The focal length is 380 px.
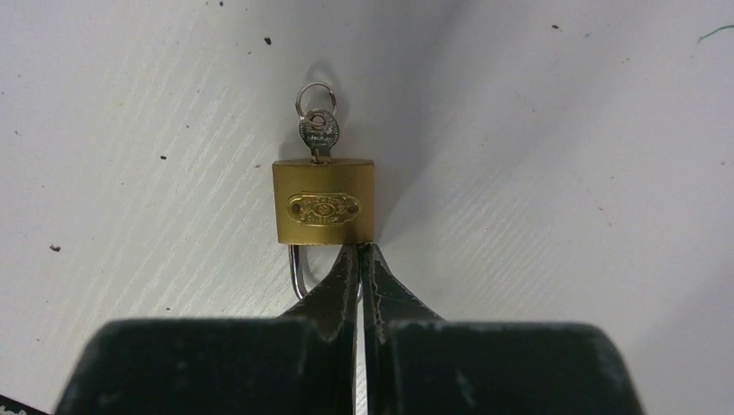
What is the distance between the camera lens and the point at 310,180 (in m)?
0.13

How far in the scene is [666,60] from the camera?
0.432 ft

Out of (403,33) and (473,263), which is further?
(473,263)

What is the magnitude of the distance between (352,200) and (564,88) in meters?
0.09

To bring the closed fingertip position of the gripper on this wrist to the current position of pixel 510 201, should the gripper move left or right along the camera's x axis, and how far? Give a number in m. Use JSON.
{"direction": "right", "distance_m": 0.060}

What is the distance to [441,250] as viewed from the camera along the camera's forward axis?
0.16 m

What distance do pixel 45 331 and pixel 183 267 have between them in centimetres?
7.6

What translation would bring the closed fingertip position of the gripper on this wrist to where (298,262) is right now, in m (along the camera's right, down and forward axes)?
(-0.026, 0.005, 0.005)

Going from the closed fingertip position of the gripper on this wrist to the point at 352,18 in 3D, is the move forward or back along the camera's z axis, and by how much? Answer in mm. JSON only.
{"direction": "back", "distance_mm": 24}

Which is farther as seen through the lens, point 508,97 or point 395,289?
point 508,97

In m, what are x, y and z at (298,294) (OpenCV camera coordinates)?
(-0.029, 0.037, 0.160)

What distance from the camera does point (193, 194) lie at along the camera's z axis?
14.6cm

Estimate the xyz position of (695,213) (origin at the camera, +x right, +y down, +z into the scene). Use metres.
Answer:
(0.136, 0.002, 0.153)

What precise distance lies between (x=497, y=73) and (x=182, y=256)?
143 mm

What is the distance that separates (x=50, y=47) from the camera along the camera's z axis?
0.416 ft

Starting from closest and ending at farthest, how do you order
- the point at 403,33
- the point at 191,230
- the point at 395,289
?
the point at 395,289 < the point at 403,33 < the point at 191,230

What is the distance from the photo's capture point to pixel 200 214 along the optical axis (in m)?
0.15

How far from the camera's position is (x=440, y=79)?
0.13m

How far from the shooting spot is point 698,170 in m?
0.15

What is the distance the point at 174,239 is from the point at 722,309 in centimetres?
24.5

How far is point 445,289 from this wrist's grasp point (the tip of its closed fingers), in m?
0.04

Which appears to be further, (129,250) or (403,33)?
(129,250)

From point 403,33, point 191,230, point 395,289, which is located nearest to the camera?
point 395,289

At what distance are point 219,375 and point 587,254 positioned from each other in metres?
0.17

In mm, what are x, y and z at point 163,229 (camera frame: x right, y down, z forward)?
(-82, 8, 151)

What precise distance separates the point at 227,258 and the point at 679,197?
0.19m

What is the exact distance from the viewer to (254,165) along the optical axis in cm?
14.3
